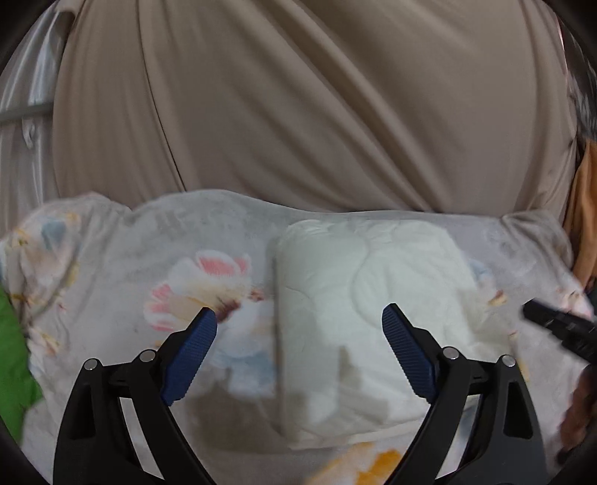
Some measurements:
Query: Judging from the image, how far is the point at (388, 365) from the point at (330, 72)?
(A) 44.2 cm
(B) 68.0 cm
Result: A
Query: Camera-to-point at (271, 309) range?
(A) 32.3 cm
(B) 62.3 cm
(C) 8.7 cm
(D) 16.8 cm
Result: A
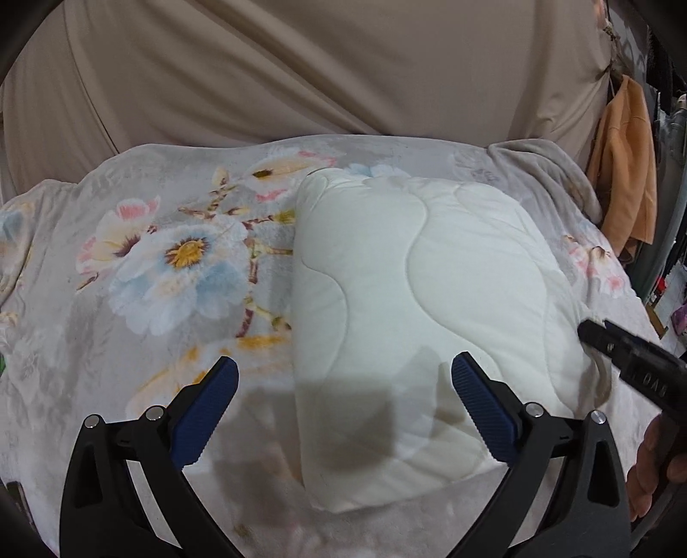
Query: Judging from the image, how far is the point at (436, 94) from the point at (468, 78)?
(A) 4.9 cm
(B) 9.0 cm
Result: B
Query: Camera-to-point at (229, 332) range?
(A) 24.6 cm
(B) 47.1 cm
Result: A
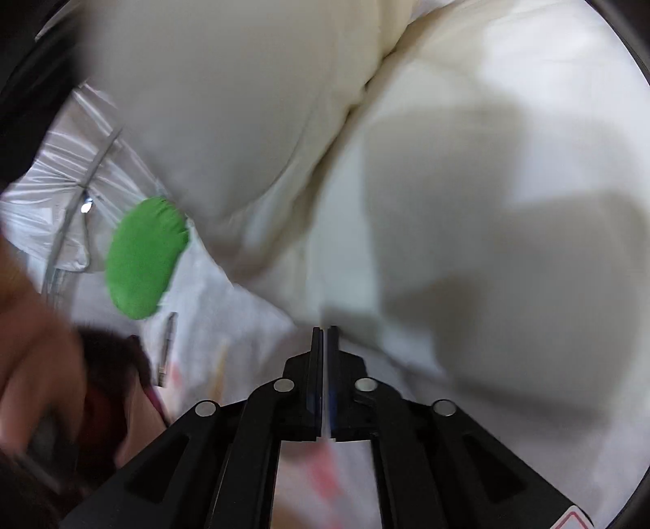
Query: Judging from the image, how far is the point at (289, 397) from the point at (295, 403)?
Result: 0.3 cm
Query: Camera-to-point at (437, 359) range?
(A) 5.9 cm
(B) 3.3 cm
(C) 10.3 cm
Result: C
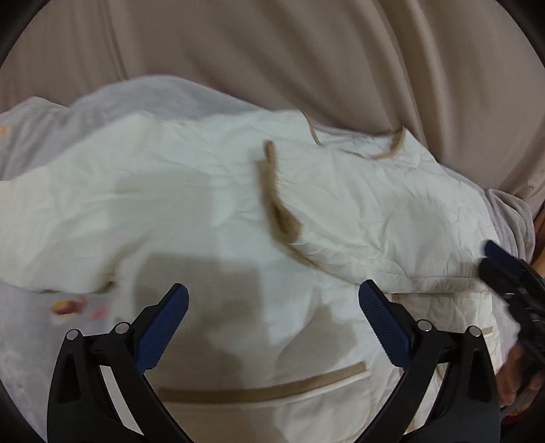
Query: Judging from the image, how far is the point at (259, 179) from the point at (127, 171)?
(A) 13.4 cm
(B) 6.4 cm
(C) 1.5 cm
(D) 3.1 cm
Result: A
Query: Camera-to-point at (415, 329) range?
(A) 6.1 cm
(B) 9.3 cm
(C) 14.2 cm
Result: A
